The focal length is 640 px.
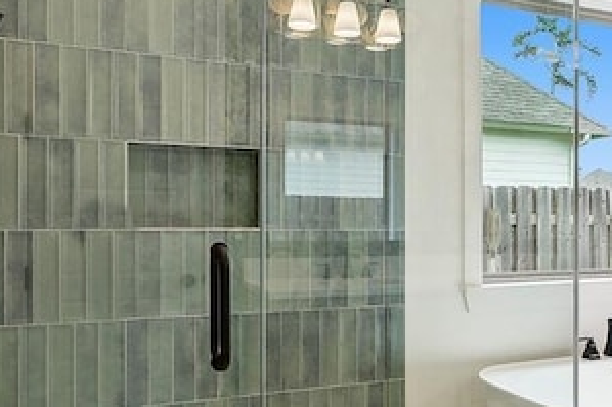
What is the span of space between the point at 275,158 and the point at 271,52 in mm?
355

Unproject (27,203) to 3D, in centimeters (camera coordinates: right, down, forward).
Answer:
(-79, 0, 197)

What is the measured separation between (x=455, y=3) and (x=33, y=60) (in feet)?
4.37

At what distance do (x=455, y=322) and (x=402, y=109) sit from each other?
2.54 feet

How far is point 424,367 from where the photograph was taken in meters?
2.19

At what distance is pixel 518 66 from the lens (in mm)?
1935

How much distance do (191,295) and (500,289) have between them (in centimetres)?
100

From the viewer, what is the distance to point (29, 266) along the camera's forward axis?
1964 mm

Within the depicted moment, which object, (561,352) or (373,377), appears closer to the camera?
(561,352)

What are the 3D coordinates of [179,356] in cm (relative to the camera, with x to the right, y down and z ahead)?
(-39, 49, 207)

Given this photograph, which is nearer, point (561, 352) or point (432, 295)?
point (561, 352)

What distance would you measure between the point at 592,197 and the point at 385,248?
1.29 meters

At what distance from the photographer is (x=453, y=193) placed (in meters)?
2.15

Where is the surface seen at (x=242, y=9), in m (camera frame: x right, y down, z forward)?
(-0.20, -0.64, 2.16)

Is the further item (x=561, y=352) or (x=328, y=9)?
(x=328, y=9)

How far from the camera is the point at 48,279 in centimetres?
198

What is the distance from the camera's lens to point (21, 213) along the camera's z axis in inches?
77.2

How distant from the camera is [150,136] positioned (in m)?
2.06

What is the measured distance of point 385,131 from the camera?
7.34ft

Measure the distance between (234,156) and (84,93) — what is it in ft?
1.57

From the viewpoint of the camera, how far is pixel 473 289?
6.90 feet
